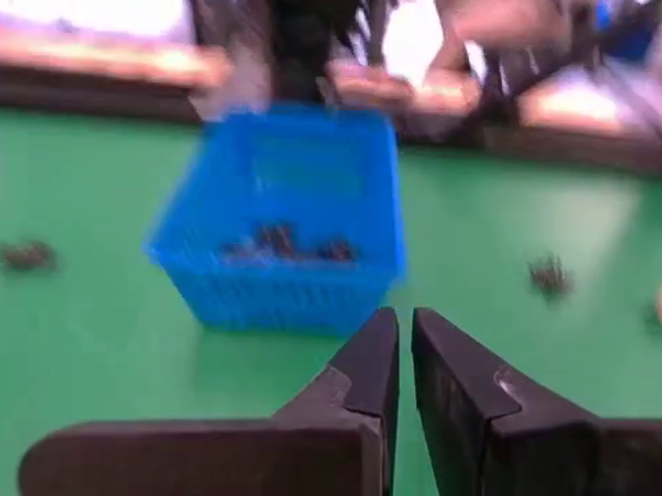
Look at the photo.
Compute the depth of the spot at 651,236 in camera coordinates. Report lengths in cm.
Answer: The camera is 35.5 cm from the spot at 651,236.
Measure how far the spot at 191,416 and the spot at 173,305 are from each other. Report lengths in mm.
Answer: About 74 mm, straight-line.
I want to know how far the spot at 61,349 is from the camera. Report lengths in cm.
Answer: Estimated at 23.4 cm.
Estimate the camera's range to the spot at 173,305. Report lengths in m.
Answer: That's 0.263 m.
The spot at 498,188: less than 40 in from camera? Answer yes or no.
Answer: yes
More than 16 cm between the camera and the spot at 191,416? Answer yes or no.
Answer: yes
